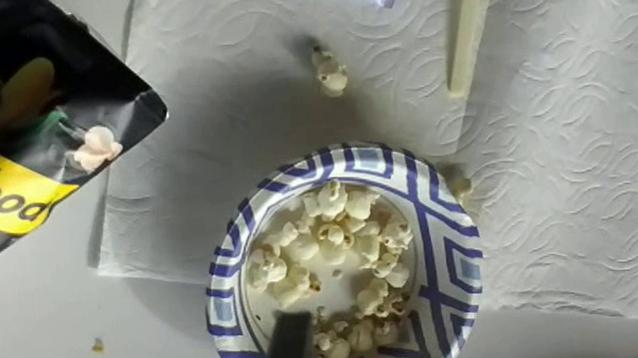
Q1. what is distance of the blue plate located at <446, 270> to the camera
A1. Roughly 0.390m from the viewpoint.

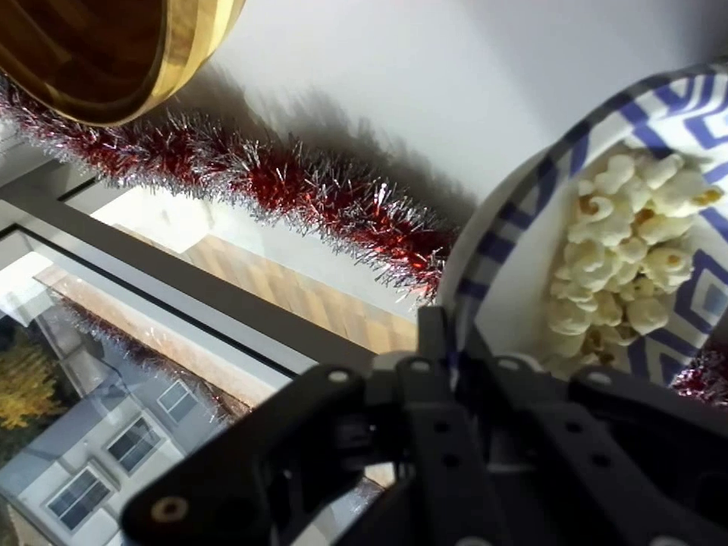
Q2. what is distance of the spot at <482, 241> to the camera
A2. Roughly 0.137m from the viewpoint.

